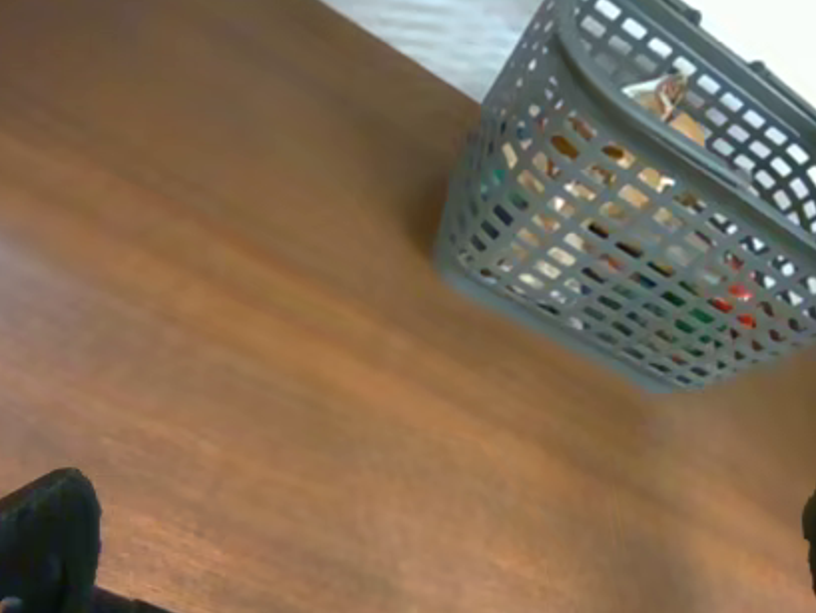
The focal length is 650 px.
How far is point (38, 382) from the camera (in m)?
0.40
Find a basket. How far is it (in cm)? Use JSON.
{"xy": [669, 224], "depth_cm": 53.5}
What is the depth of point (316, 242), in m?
0.59
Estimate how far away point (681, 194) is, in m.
0.50
